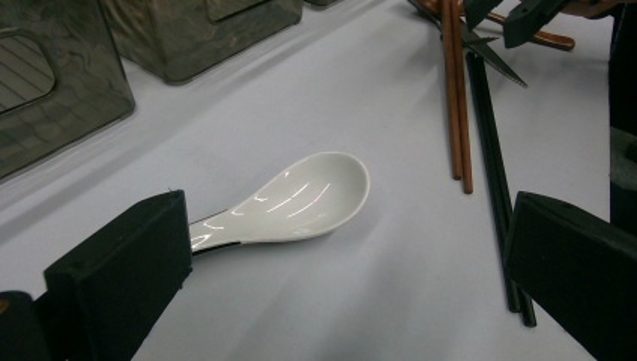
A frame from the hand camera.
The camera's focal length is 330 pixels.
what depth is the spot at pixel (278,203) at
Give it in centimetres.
15.6 centimetres
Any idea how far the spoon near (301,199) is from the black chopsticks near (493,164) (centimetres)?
12.9 centimetres
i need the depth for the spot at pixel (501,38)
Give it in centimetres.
33.1 centimetres
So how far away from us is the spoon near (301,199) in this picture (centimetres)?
15.9 centimetres
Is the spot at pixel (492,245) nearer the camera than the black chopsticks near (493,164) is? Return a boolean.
true
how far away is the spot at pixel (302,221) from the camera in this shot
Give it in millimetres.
153 millimetres
